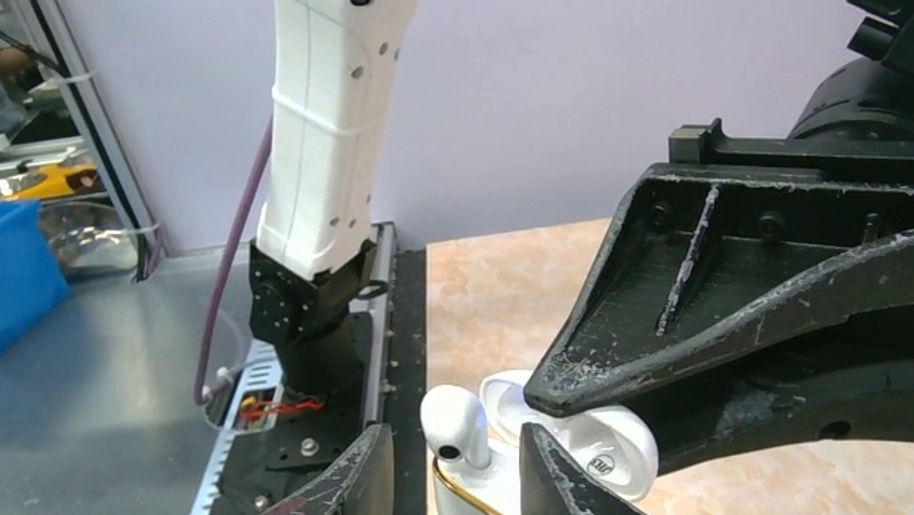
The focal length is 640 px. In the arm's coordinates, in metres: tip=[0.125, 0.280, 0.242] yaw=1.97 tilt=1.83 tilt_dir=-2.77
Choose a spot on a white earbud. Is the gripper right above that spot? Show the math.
White earbud: pixel (454, 419)
Going straight down, the gripper lands at: (458, 444)
Error right in the picture ≈ 0.000 m
Error up in the picture ≈ 0.004 m
Picture right, in the arm's axes = (cos(yaw), sin(yaw)) = (cos(1.97), sin(1.97)) = (-0.389, 0.921)
Picture up, in the arm's axes = (-sin(yaw), cos(yaw)) = (-0.921, -0.389)
Move = error right × picture right + error up × picture up = 0.000 × (-0.389, 0.921) + 0.004 × (-0.921, -0.389) = (-0.004, -0.002) m
Target = tip + move = (0.125, 0.280) + (-0.004, -0.002) = (0.121, 0.278) m
Length of the move = √((-0.004)² + (-0.002)²) = 0.004 m
Lined up (within 0.02 m)? 0.004 < 0.02, so yes
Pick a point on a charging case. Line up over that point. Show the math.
Charging case: pixel (602, 435)
Going straight down, the gripper lands at: (458, 444)
Error right in the picture ≈ 0.034 m
Error up in the picture ≈ 0.002 m
Picture right, in the arm's axes = (cos(yaw), sin(yaw)) = (cos(1.97), sin(1.97)) = (-0.389, 0.921)
Picture up, in the arm's axes = (-sin(yaw), cos(yaw)) = (-0.921, -0.389)
Move = error right × picture right + error up × picture up = 0.034 × (-0.389, 0.921) + 0.002 × (-0.921, -0.389) = (-0.015, 0.031) m
Target = tip + move = (0.125, 0.280) + (-0.015, 0.031) = (0.110, 0.311) m
Length of the move = √((-0.015)² + 0.031²) = 0.034 m
Lined up already (within 0.02 m)? 0.034 ≥ 0.02, so no
